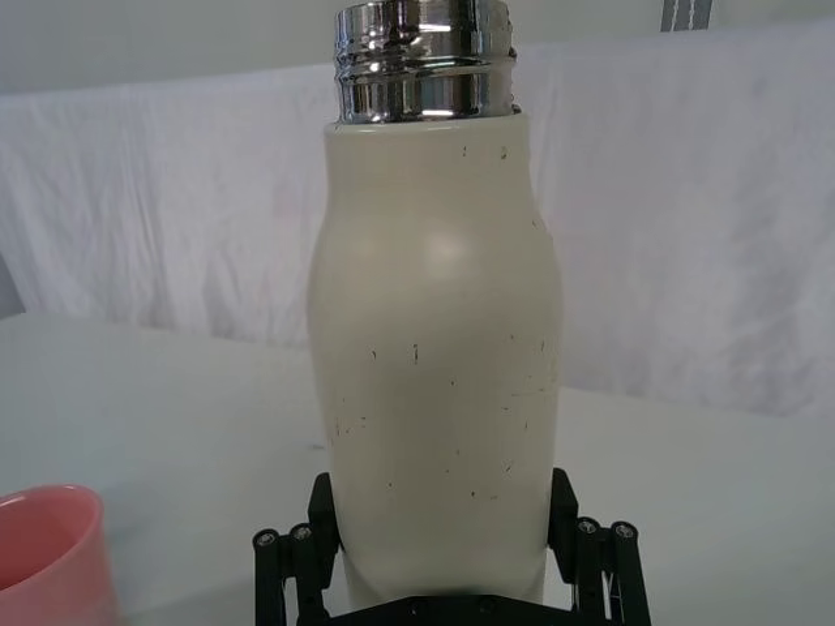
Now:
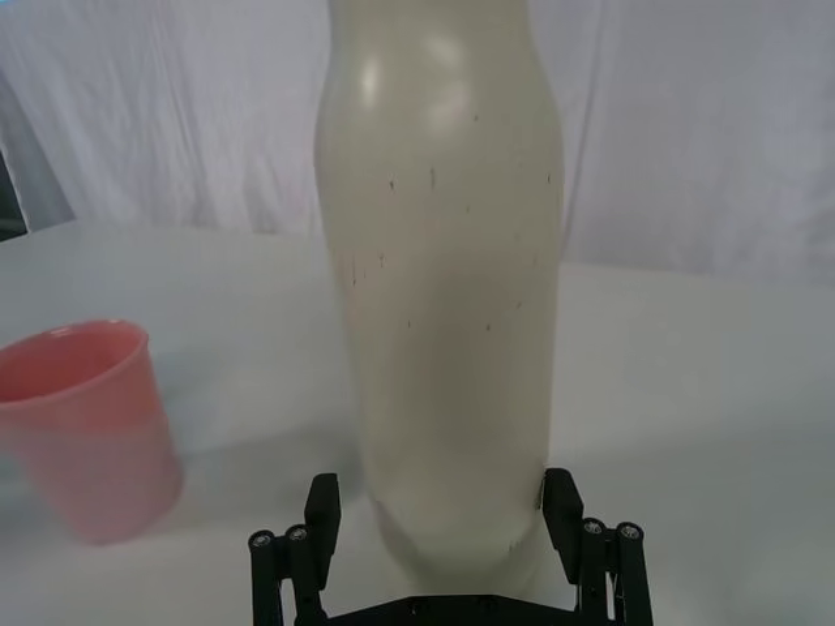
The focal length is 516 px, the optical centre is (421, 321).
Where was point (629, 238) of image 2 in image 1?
[575, 352]
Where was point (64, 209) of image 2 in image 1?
[13, 298]
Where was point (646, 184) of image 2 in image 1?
[588, 305]
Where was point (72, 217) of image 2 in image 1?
[21, 308]
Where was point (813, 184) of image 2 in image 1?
[733, 312]
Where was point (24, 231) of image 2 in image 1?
out of view
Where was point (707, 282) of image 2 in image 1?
[646, 402]
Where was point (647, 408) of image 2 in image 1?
hidden
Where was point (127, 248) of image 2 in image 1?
[79, 349]
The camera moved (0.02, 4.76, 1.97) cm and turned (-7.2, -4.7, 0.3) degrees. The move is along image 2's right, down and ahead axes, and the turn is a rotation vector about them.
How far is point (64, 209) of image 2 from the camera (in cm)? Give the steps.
Match in image 1: (13, 298)
Lens distortion: small
Corrected for the turn = (13, 298) rotated by (7.2, 4.7, -0.3) degrees = (73, 238)
Disparity in y = 238 - 209 = 29 px
Pixels from centre = 238 - 321 = -83 px
Depth = (focal length × move down - pixels from centre × move ahead) / disparity = (516 × 4.76 - (-83) × 1.97) / 29 = (2456.16 - (-163.51)) / 29 = 2619.67 / 29 = 90.3 cm
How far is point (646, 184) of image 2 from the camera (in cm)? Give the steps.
Match in image 1: (588, 305)
Lens distortion: small
Corrected for the turn = (588, 305) rotated by (7.2, 4.7, -0.3) degrees = (638, 237)
Disparity in y = 237 - 184 = 53 px
Pixels from centre = 237 - 321 = -84 px
Depth = (focal length × move down - pixels from centre × move ahead) / disparity = (516 × 4.76 - (-84) × 1.97) / 53 = (2456.16 - (-165.48)) / 53 = 2621.64 / 53 = 49.5 cm
